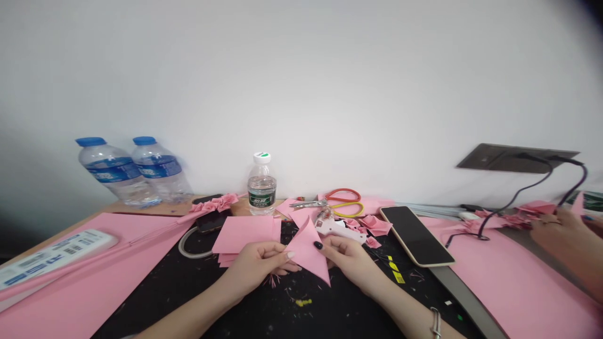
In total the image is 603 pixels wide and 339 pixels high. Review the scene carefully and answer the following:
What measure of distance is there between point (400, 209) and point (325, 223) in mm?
221

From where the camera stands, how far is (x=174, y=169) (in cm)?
34.0

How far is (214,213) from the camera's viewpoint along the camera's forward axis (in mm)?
368

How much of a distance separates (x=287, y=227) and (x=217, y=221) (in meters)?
0.179

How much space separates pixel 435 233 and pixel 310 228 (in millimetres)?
340

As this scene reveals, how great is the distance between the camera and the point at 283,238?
1.086 feet

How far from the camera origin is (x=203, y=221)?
0.362 meters

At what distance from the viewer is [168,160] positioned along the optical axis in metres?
0.329

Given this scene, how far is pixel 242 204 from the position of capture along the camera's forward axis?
429 mm

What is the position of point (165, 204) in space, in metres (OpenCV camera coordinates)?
(-0.357, 0.120, 0.390)

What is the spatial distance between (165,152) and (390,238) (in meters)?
0.596

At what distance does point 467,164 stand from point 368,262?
406mm

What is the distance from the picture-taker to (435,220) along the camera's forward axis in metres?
0.415

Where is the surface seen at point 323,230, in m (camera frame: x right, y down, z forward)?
(0.050, 0.180, 0.332)

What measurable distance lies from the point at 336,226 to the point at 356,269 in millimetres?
120

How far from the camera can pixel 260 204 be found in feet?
1.106

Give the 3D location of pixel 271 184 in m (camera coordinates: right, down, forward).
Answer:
(-0.066, 0.042, 0.324)

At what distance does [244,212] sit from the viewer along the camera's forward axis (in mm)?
401
